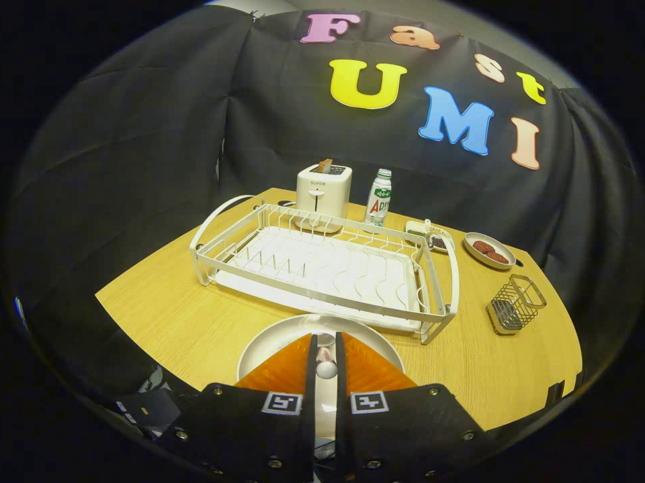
> Distance to the white toaster at [323, 191] exceeds distance to the white plate at [272, 337] by how much?
Just about 9.7 inches.
> Tell me the distance from the viewpoint to the small pale spoon at [326, 367].
It's roughly 3.9 inches from the lens.
> distance from camera to the small bottle at [378, 196]?
20.6 inches.
> What's the camera's distance to the white dish rack at [324, 268]?
16.6 inches, roughly.
> How far is the white toaster at [323, 191] from the small bottle at [378, 196]?
It's about 5.5 inches.
> What's the depth to the wooden table at [177, 315]?
11.0 inches, roughly.
> what is distance of point [488, 233] to the camera
Roughly 31.5 inches from the viewpoint.
